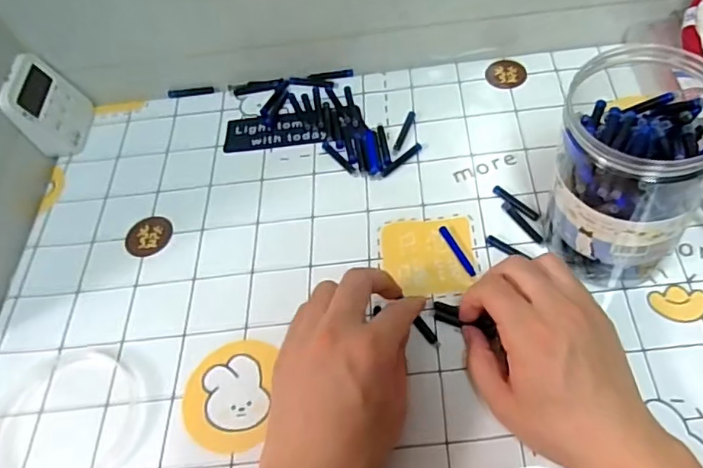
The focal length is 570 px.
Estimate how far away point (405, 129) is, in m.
0.534
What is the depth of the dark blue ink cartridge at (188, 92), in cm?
59.0
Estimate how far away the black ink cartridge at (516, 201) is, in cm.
47.8
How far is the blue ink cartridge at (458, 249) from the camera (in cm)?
45.6
